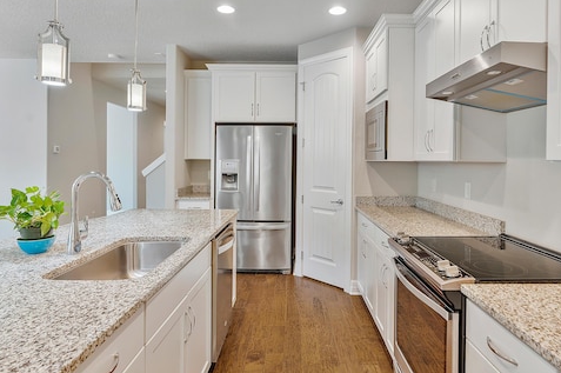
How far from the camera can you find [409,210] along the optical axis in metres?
2.89

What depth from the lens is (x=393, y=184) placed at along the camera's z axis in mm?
3172

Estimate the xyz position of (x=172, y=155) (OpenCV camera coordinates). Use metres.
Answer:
(-1.25, -0.37, 3.79)

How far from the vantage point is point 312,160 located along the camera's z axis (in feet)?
11.5

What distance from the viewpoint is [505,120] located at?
1.76 m

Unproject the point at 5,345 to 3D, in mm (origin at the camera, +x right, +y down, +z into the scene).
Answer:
(-595, 340, 755)

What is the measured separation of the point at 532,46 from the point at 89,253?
195cm

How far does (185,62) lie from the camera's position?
4089 millimetres

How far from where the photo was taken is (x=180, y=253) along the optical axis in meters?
1.50

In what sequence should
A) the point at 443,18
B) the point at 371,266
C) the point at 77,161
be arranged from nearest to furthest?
1. the point at 443,18
2. the point at 371,266
3. the point at 77,161

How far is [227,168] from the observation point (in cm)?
378

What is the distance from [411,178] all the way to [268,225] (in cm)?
165

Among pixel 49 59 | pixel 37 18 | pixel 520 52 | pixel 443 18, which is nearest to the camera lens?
pixel 520 52

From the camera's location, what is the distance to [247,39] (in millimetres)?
3546

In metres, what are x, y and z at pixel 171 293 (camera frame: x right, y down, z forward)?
(-0.43, 0.42, 1.33)

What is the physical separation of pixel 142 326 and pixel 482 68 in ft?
4.99

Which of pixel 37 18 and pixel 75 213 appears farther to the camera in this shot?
pixel 37 18

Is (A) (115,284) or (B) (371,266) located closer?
(A) (115,284)

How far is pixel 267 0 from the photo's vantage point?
2.63 meters

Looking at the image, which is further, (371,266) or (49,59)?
(371,266)

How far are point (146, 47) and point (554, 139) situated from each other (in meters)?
4.19

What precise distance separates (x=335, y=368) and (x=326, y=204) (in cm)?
161

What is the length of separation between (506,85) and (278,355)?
2067 mm
